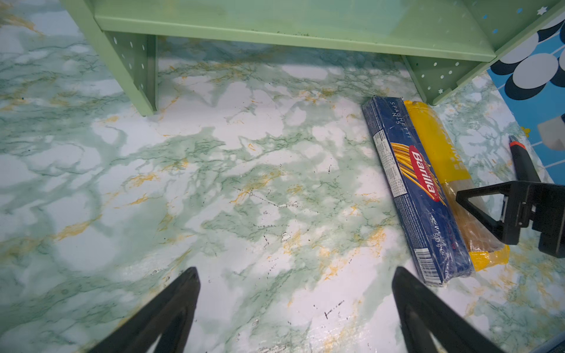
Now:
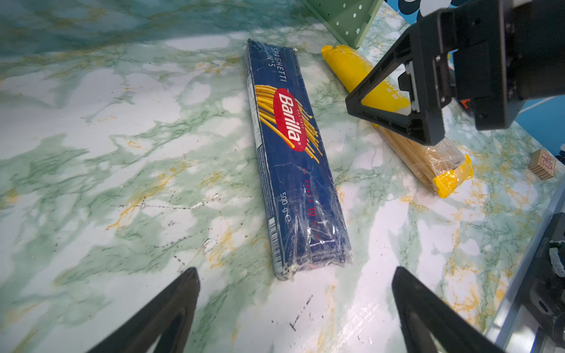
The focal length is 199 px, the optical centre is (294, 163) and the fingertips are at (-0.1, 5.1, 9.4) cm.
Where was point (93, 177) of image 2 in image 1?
[226, 163]
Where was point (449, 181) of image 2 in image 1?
[481, 260]
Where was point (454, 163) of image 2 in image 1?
[491, 247]
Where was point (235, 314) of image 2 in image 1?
[292, 290]
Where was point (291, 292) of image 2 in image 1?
[330, 292]
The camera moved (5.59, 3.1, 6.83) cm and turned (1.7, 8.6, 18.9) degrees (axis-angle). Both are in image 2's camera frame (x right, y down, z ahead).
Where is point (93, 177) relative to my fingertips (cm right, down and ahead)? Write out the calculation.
In image 1: (226, 163)
Lens distortion: small
Corrected for the turn = (226, 163) rotated by (-1.7, -8.6, -18.9) degrees = (196, 198)
Shift in x = 196 - 93 = 103 px
Pixels from centre = 196 - 294 = -98 px
Depth = (focal length * move right - pixels from centre * move ahead) / shift = (199 * 5.59 - (-98) * 6.83) / 103 = (1112.41 - (-669.34)) / 103 = 1781.75 / 103 = 17.3 cm
Right of the camera ≈ -17.7 cm
Down from the camera ≈ 1.1 cm
Offset = (right, down, depth) - fingertips = (-17.7, 1.1, 17.3) - (-0.1, 5.1, 9.4) = (-17.6, -4.0, 7.9) cm
Is that point where the fingertips would close? no
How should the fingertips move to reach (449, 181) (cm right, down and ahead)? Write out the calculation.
In image 1: (481, 260)
Lens distortion: small, but non-square pixels can throw off triangulation
Depth by eye ≈ 24.3 cm
Right of the camera = (x - centre x) * depth / focal length = (449 - 294) * 24.3 / 199 = 18.9 cm
Down from the camera = (y - centre y) * depth / focal length = (181 - 163) * 24.3 / 199 = 2.2 cm
Offset = (right, down, depth) - fingertips = (18.9, 2.2, 24.3) - (-0.1, 5.1, 9.4) = (19.0, -2.9, 14.9) cm
Is that point where the fingertips would close? no
